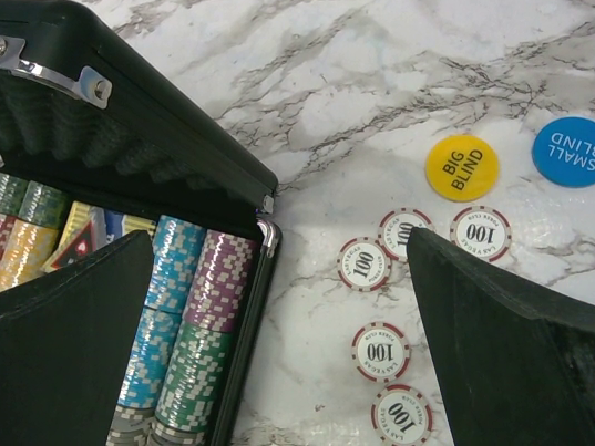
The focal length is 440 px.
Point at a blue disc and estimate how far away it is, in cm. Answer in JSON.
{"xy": [573, 149], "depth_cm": 29.6}
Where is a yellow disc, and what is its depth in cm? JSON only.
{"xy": [462, 163], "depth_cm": 31.9}
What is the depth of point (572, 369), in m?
0.060
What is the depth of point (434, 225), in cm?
31.6
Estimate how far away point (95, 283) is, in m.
0.106
